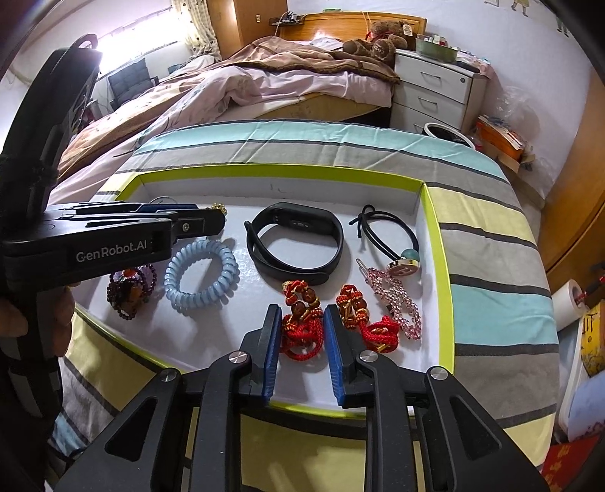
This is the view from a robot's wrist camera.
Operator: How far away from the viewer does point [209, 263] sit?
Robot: 158 millimetres.
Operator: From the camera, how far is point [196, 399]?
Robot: 62 millimetres.
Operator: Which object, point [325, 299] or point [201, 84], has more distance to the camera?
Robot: Point [201, 84].
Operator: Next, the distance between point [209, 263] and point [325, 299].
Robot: 85 millimetres.
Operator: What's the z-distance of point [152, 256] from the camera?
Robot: 104 millimetres.
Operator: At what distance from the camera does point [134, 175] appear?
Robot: 262 millimetres.
